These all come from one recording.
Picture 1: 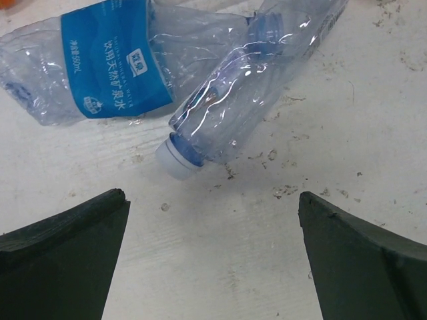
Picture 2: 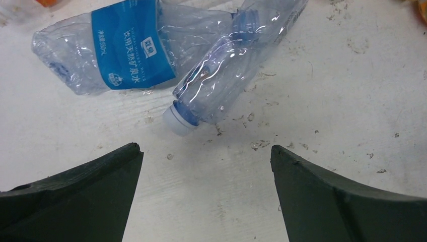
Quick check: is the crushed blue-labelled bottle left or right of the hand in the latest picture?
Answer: left
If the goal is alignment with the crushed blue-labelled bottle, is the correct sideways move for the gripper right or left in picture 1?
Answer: left
